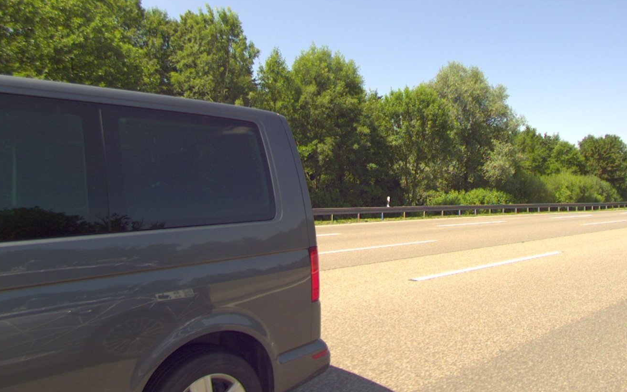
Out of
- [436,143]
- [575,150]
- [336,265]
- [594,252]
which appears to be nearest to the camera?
[336,265]

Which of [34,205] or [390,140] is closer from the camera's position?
[34,205]

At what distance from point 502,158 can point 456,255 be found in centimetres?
3961

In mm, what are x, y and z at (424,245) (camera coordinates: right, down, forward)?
(3086, 1308, 13283)

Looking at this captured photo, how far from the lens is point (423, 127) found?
35760 mm

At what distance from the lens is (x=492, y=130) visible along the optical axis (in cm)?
4990

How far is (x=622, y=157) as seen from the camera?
2745 inches

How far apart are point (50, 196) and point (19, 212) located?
0.40 feet

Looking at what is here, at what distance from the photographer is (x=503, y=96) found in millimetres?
50260

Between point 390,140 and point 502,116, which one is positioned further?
point 502,116

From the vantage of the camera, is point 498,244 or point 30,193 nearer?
point 30,193

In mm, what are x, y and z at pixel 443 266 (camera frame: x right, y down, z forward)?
(2541, 1336, 9396)

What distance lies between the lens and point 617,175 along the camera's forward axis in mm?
75553

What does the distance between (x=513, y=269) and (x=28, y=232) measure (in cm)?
895

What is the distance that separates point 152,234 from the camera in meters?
2.16

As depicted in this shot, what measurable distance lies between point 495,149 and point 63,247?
52.0 m

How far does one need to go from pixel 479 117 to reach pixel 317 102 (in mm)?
24966

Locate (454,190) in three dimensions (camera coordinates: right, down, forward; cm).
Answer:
(1289, -43, 4370)

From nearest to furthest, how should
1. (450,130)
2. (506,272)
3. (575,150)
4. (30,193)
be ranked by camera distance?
(30,193)
(506,272)
(450,130)
(575,150)

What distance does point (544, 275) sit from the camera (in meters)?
8.45

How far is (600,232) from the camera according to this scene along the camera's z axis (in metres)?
17.3

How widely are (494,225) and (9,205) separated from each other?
21236 millimetres

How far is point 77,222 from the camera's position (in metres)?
1.94
